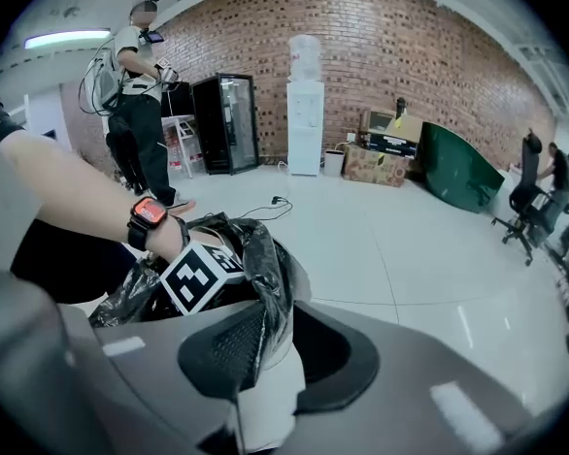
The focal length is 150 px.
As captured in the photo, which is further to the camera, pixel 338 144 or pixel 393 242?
pixel 338 144

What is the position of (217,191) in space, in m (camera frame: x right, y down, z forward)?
(-0.592, -0.318, 1.201)

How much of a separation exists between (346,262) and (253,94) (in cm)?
182.0

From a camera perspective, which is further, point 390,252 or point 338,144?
point 338,144

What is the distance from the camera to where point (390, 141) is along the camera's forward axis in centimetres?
103.6

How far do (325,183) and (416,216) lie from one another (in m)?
0.77

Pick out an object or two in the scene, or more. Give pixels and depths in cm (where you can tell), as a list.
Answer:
- black fridge (228, 123): 126.4 cm
- water dispenser (303, 113)
- white bin wall (263, 399)
- person (141, 84)

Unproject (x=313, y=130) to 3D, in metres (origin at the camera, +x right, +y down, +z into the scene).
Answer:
(0.252, -0.846, 1.135)

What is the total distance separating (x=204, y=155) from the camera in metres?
1.48

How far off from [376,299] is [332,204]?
2.179 feet

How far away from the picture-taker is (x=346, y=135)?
4.650ft

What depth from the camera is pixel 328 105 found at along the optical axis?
1.27 meters

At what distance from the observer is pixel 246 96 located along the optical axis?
1210mm

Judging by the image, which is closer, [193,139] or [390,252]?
[390,252]

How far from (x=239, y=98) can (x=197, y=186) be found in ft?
3.34

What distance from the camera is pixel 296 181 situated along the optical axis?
129.2 cm

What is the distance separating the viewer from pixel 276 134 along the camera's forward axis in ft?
5.14

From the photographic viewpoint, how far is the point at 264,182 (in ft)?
4.25
